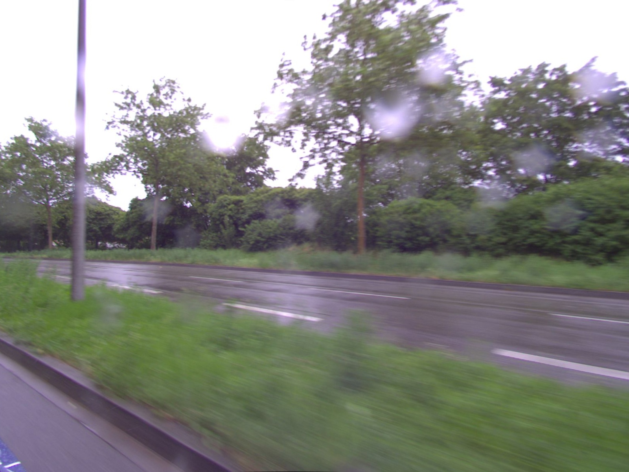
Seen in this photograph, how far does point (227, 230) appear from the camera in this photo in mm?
32308

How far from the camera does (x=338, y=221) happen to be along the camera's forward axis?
2505cm

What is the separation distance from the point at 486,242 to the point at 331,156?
8352mm

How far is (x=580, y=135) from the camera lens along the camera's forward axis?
78.1 feet

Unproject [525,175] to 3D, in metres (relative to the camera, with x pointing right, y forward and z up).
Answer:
(12.34, 23.81, 3.44)

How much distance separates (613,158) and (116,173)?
32489mm

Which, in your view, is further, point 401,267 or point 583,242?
point 583,242

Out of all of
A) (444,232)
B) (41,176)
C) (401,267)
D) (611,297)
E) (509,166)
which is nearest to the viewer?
(611,297)

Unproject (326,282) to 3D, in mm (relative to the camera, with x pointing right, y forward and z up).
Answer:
(442, 15173, -1744)

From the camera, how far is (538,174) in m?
23.6

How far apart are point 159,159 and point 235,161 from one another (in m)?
15.2

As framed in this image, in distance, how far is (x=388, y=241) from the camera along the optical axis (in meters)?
22.6

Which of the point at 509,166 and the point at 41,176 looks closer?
the point at 509,166

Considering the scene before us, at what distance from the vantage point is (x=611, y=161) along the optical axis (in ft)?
75.1

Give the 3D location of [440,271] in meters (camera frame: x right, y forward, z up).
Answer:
(3.91, 12.47, -1.06)

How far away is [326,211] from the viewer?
26.8 metres

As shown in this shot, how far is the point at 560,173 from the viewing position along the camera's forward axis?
77.2 ft

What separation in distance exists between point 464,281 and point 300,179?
9.92 meters

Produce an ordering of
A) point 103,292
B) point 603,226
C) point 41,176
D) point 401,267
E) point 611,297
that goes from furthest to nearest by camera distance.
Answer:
point 41,176 → point 603,226 → point 401,267 → point 611,297 → point 103,292

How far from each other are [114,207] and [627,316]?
51.8 metres

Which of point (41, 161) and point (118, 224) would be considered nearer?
point (41, 161)

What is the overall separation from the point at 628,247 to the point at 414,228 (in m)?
8.93

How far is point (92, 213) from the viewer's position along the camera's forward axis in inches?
1735
